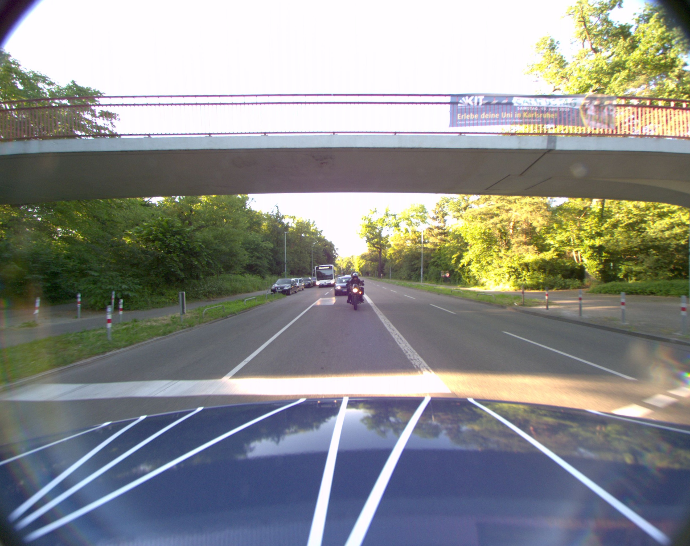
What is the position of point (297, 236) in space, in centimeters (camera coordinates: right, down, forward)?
(-1123, -892, 5532)

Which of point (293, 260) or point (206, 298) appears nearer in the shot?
point (206, 298)

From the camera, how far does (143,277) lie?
41.7 feet

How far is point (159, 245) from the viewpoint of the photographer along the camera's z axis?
12964 mm

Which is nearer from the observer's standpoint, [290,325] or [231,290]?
[290,325]

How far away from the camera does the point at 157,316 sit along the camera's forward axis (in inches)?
415

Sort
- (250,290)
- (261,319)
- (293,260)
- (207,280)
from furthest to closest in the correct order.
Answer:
1. (293,260)
2. (250,290)
3. (207,280)
4. (261,319)

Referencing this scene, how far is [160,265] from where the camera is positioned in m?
13.7

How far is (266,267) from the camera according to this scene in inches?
1292

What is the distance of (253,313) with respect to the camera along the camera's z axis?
11.6 metres

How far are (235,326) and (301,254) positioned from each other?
148ft

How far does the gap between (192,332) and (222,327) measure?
3.29ft

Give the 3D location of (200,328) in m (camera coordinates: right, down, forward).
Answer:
(-5.12, 1.82, 8.49)

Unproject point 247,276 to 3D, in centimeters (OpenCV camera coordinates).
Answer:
(-1134, 8, 2787)

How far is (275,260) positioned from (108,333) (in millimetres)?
30822

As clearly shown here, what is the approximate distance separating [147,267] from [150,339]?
8248 mm

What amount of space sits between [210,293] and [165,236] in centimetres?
488

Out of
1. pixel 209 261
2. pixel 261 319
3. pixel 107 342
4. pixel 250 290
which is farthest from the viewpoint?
pixel 250 290

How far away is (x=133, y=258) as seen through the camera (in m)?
12.1

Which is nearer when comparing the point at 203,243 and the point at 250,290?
the point at 203,243

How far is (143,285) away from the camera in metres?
12.6

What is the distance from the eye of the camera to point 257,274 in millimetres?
31906

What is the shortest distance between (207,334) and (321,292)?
53.6 ft
